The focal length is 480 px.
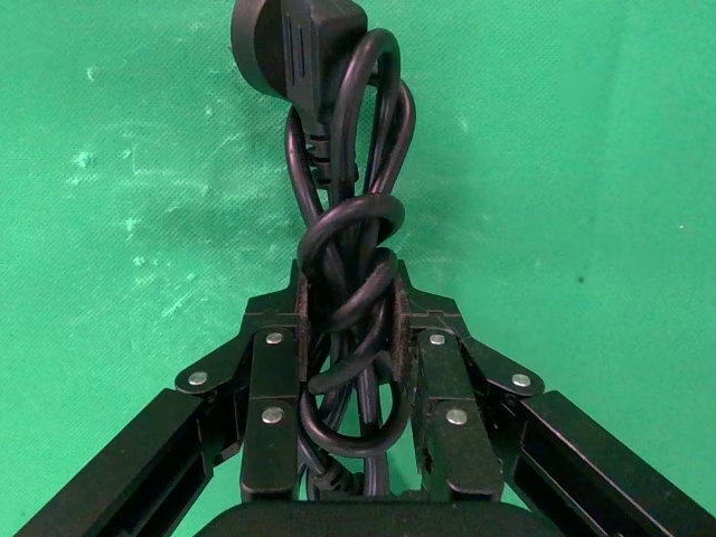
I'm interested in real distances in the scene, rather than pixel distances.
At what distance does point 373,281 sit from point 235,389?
53 millimetres

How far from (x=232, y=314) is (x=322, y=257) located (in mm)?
70

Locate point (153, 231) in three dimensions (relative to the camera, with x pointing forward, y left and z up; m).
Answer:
(0.180, 0.080, 0.015)

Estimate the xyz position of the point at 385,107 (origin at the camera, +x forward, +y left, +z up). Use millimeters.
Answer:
(144, -8, 48)

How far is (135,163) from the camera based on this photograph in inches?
6.76

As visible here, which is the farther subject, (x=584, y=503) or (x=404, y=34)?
(x=404, y=34)

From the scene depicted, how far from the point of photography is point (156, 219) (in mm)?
179

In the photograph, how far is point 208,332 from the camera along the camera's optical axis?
0.644 ft

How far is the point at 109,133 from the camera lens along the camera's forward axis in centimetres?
16.8

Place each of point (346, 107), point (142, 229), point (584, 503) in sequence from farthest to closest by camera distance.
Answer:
point (142, 229) > point (346, 107) > point (584, 503)

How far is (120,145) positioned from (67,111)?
2.1cm

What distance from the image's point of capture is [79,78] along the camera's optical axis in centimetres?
16.2

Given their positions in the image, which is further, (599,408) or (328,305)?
(599,408)

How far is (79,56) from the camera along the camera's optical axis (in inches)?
6.27

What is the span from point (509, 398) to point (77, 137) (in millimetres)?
167

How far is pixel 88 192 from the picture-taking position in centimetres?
17.5

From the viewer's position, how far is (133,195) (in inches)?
6.91
